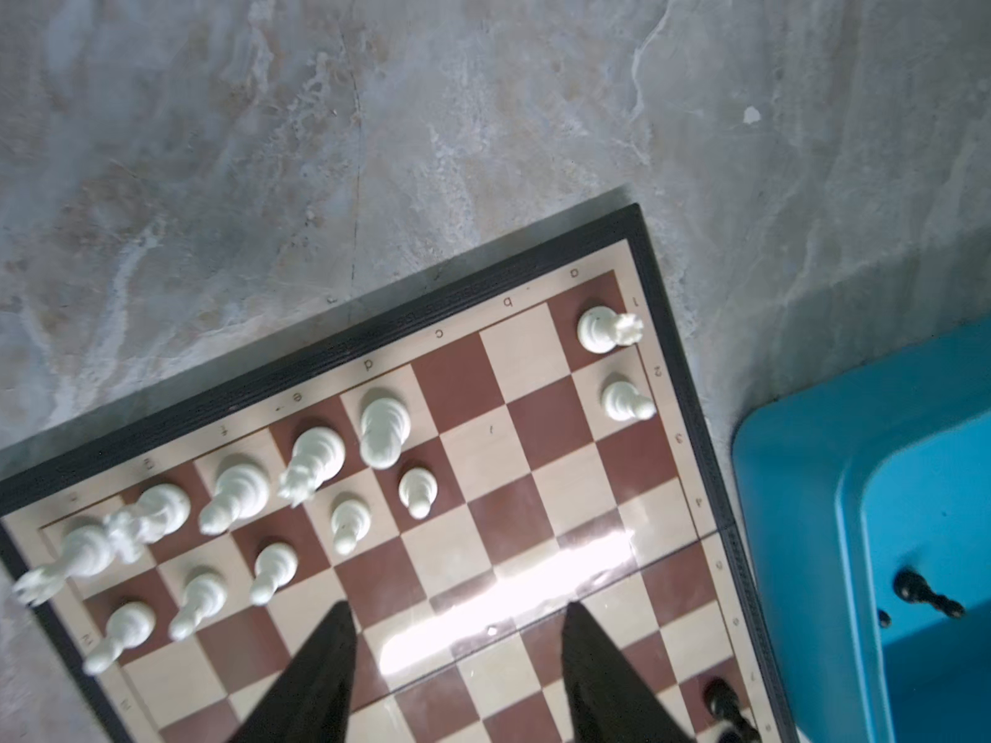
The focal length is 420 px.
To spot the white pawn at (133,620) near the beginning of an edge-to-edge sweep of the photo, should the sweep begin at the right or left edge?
Left.
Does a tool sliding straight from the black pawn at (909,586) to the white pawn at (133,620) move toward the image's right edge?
No.
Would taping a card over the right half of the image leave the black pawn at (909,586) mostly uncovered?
No.
